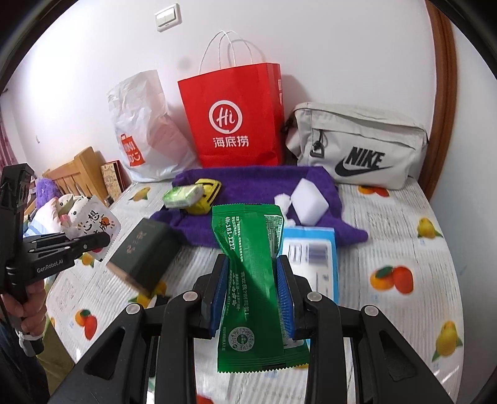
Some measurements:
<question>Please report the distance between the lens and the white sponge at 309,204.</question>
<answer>298 mm</answer>
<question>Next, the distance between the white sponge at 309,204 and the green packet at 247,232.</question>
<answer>199 mm</answer>
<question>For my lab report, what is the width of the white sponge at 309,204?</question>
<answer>54 mm</answer>
